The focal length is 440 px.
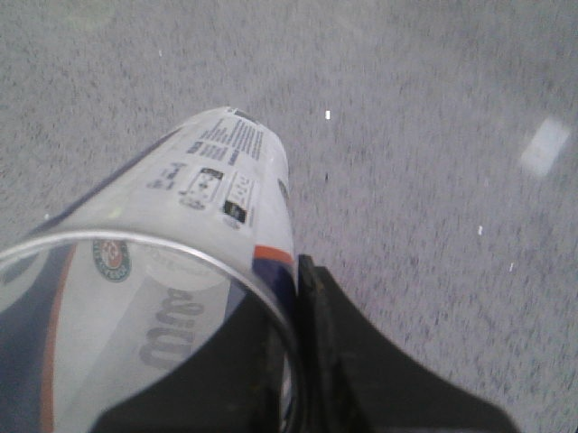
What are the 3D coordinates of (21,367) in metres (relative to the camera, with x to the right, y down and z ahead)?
(-0.079, 0.050, 0.130)

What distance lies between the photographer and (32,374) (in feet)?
0.440

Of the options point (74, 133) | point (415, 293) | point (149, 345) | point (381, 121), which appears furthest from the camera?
point (381, 121)

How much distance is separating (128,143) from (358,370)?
1.043ft

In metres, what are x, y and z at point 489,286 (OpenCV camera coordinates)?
(0.146, 0.066, 0.328)

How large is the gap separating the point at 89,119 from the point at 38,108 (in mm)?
41

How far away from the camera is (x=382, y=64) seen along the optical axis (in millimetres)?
411

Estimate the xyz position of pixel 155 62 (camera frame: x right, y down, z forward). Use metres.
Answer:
(-0.116, -0.116, 0.385)

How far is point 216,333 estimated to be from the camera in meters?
0.087

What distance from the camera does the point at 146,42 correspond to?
39.4 centimetres

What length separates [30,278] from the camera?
5.05 inches

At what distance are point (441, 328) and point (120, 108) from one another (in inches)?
11.73

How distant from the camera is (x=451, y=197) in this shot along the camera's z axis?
357 mm

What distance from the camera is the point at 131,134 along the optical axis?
1.157ft

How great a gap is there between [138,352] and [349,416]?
0.109m

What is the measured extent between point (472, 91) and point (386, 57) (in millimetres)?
85

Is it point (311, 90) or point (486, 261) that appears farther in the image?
point (311, 90)

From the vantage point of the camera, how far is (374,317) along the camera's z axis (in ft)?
1.018

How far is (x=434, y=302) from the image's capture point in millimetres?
319

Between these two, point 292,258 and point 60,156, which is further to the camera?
point 60,156

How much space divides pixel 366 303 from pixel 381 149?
0.428 ft

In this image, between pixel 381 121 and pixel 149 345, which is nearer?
pixel 149 345

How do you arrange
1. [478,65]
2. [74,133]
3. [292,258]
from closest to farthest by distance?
[292,258], [74,133], [478,65]
